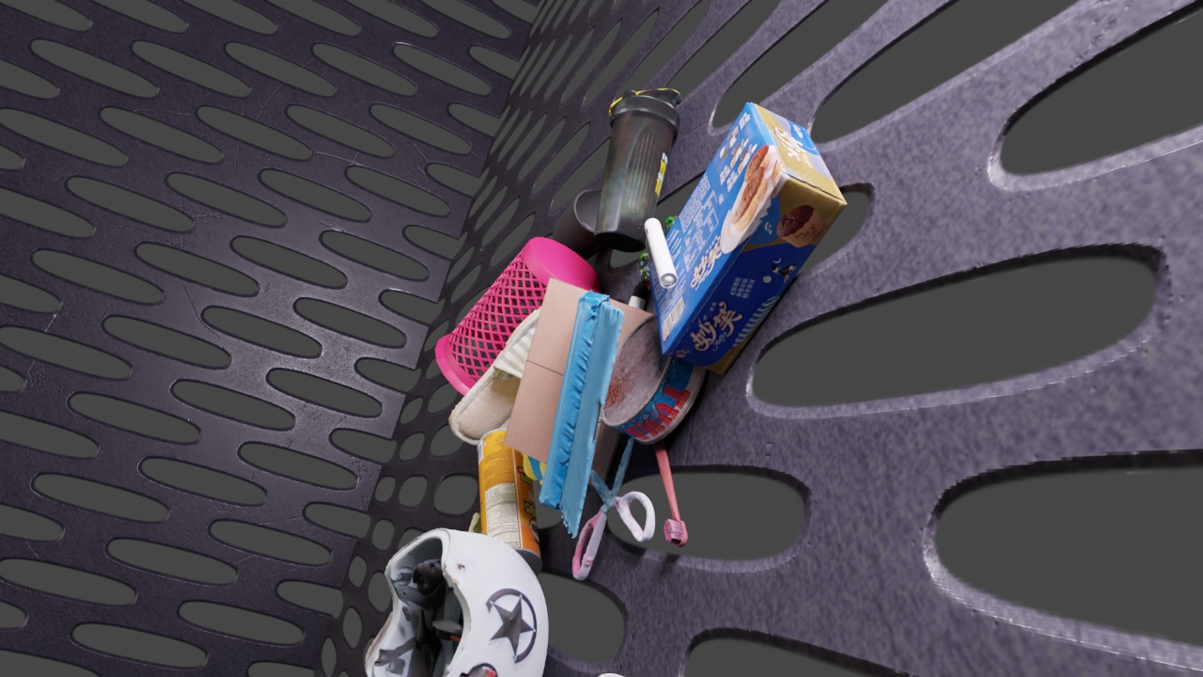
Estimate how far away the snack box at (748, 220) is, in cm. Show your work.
Edges: (806, 129), (666, 355)
True size parallel to the image plane ≈ 24.9 cm
Apparent size = √((806 - 666)² + (355 - 129)²) = 266 px
Focal length ≈ 860 px
Distance = focal length · true size / apparent size = 860 · 24.9 / 266 = 80.5 cm
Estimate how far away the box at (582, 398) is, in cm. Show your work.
Edges: (607, 297), (563, 522)
True size parallel to the image plane ≈ 23.9 cm
Apparent size = √((607 - 563)² + (522 - 297)²) = 229 px
Distance = focal length · true size / apparent size = 860 · 23.9 / 229 = 89.8 cm
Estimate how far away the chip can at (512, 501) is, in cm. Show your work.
Edges: (499, 429), (538, 573)
True size parallel to the image plane ≈ 20.1 cm
Apparent size = √((538 - 499)² + (573 - 429)²) = 149 px
Distance = focal length · true size / apparent size = 860 · 20.1 / 149 = 116.0 cm
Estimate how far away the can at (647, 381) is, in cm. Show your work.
Edges: (652, 315), (652, 444)
True size parallel to the image plane ≈ 13.3 cm
Apparent size = 444 - 315 = 129 px
Distance = focal length · true size / apparent size = 860 · 13.3 / 129 = 88.7 cm
